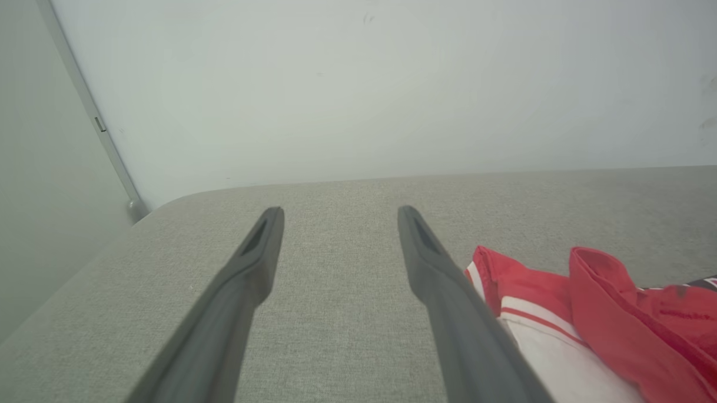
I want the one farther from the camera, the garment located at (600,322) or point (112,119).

point (112,119)

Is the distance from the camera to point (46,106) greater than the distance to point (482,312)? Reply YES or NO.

YES

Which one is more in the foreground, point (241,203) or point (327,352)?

point (327,352)

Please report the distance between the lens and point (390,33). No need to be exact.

~56 centimetres

